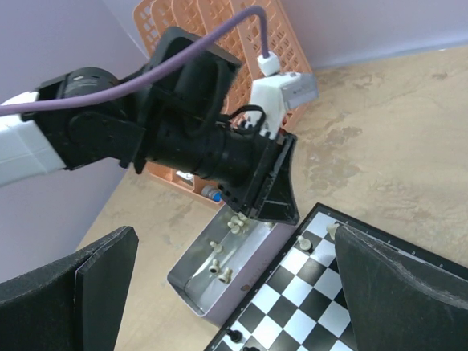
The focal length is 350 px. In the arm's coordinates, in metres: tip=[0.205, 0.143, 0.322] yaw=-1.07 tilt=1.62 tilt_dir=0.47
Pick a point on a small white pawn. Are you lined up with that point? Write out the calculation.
Small white pawn: pixel (303, 242)
Spot straight below the gripper: below the picture
Gap right in the picture ≈ -0.066 m
Gap up in the picture ≈ 0.191 m
Picture right, in the arm's axes = (cos(yaw), sin(yaw)) = (cos(-1.07), sin(-1.07)) = (0.480, -0.877)
Picture up, in the arm's axes = (-sin(yaw), cos(yaw)) = (0.877, 0.480)
Move = gap right × picture right + gap up × picture up = -0.066 × (0.480, -0.877) + 0.191 × (0.877, 0.480) = (0.136, 0.150) m
New position = tip + move = (0.205, 0.143) + (0.136, 0.150) = (0.341, 0.293) m
Length of the move = √(0.136² + 0.150²) = 0.202 m
Lined up (within 0.02 m)? 0.202 ≥ 0.02, so no
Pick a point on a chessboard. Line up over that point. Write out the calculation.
Chessboard: pixel (282, 343)
Spot straight below the gripper: below the picture
Gap right in the picture ≈ -0.113 m
Gap up in the picture ≈ 0.063 m
Picture right, in the arm's axes = (cos(yaw), sin(yaw)) = (cos(-1.07), sin(-1.07)) = (0.480, -0.877)
Picture up, in the arm's axes = (-sin(yaw), cos(yaw)) = (0.877, 0.480)
Move = gap right × picture right + gap up × picture up = -0.113 × (0.480, -0.877) + 0.063 × (0.877, 0.480) = (0.001, 0.129) m
New position = tip + move = (0.205, 0.143) + (0.001, 0.129) = (0.206, 0.272) m
Length of the move = √(0.001² + 0.129²) = 0.129 m
Lined up before the move (within 0.02 m)? 0.129 ≥ 0.02, so no
